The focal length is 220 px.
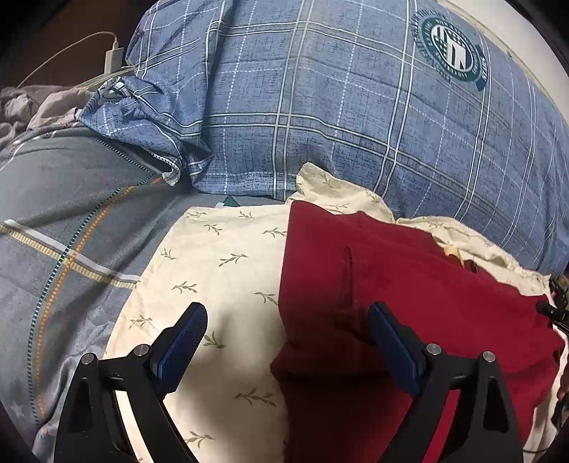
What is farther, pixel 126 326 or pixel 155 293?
pixel 155 293

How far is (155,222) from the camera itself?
232 mm

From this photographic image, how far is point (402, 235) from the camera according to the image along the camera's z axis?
0.228m

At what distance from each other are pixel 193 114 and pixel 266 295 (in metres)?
0.239

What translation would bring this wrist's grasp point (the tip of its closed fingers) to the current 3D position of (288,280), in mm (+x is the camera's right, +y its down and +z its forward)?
(2, -6, 39)

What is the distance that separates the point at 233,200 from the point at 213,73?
7.62 inches

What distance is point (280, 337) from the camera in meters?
0.147

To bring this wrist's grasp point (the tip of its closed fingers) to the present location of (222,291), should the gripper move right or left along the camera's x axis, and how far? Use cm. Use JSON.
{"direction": "left", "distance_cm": 5.1}

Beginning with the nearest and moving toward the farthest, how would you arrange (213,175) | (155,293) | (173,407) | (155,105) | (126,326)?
(173,407) → (126,326) → (155,293) → (155,105) → (213,175)

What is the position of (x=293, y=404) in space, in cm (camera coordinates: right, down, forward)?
(0.4, 10.4, 11.4)

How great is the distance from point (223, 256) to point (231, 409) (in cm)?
13.2

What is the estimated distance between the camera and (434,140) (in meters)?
0.233

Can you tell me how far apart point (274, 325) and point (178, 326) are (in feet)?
0.266

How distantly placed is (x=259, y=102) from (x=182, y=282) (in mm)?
236

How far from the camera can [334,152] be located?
26.2 cm

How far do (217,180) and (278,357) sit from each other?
256mm

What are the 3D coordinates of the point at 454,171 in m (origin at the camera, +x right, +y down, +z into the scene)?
(0.251, -0.106, 0.243)

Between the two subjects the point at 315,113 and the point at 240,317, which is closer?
the point at 240,317

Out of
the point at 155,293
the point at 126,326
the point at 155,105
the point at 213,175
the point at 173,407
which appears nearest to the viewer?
the point at 173,407

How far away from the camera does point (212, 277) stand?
0.179 m

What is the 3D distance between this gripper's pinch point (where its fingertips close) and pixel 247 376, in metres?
0.060

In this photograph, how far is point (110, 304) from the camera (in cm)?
15.4

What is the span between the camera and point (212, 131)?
10.45 inches

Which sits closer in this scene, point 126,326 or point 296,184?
point 126,326

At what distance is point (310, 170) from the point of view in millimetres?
276

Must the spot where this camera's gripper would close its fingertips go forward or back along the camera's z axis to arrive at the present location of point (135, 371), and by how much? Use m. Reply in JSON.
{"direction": "back", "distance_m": 0.075}

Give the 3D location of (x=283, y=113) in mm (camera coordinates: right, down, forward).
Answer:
(-3, -165, 244)
